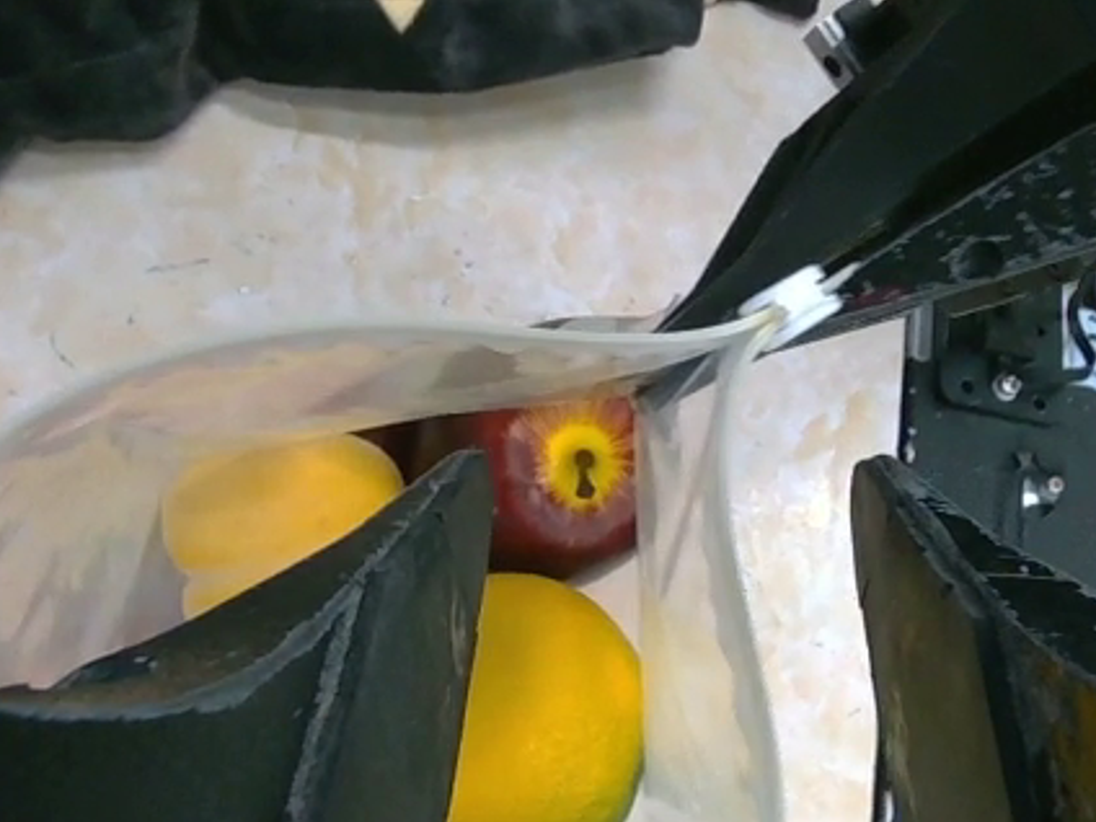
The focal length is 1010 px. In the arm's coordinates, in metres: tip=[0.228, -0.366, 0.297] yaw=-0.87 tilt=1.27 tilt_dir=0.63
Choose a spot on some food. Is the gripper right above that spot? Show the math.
Food: at (546, 776)
Going straight down, the gripper lands at: (580, 596)
Error right in the image ~ -0.007 m
Error up in the image ~ -0.041 m
Image right, in the arm's axes = (cos(yaw), sin(yaw)) = (cos(-0.87), sin(-0.87)) = (0.645, -0.764)
Image up, in the arm's axes = (-sin(yaw), cos(yaw)) = (0.764, 0.645)
Move = error right * image right + error up * image up = -0.007 * (0.645, -0.764) + (-0.041) * (0.764, 0.645) = (-0.036, -0.021) m
New position = tip + move = (0.228, -0.366) + (-0.036, -0.021) = (0.192, -0.387) m
Distance to move = sqrt((-0.036)**2 + (-0.021)**2) = 0.042 m
Lined up (within 0.02 m)? 0.042 >= 0.02, so no
